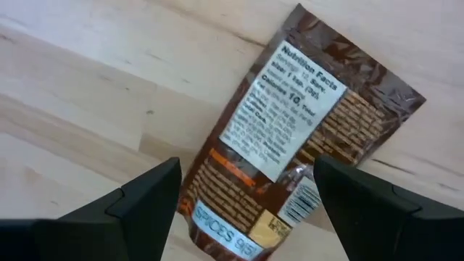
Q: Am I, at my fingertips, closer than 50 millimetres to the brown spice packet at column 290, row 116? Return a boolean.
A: true
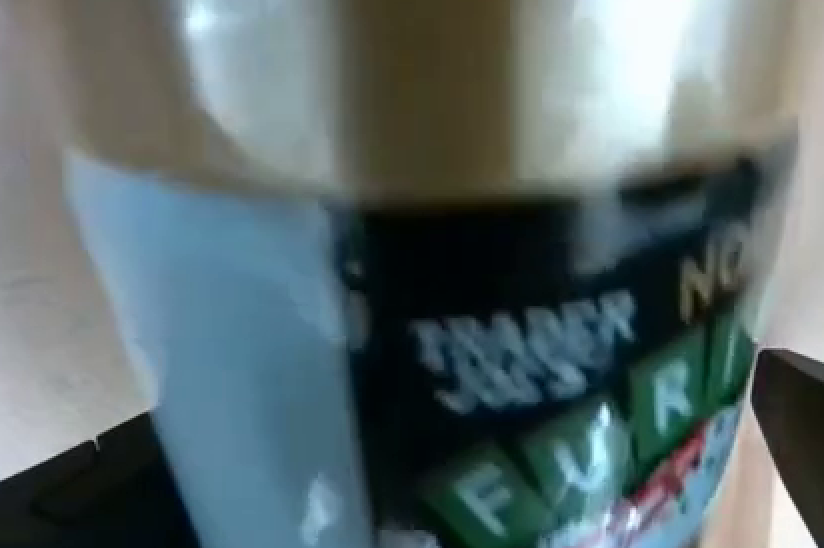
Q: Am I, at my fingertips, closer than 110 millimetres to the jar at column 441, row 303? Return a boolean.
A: true
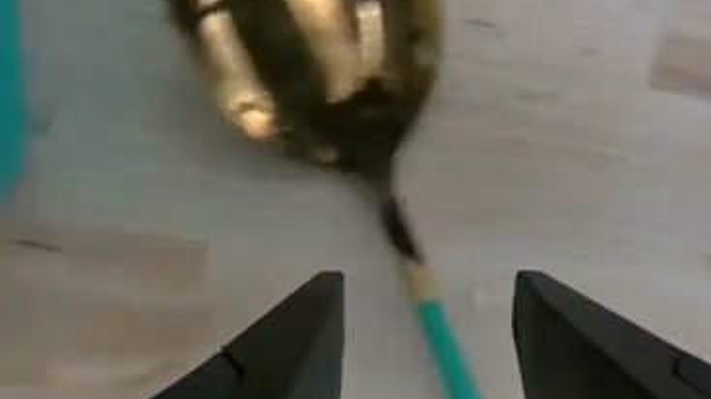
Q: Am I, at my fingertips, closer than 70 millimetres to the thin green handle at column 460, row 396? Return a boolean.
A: true
